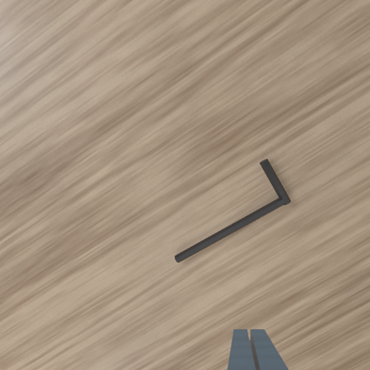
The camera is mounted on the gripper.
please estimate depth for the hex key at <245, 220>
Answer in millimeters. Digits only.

202

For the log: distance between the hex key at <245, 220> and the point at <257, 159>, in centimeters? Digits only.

4.0

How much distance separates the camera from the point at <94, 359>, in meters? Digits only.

0.234

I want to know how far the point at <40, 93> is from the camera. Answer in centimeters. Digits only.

20.5

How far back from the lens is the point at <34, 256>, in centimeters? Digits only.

22.4

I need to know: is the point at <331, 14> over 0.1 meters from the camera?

yes

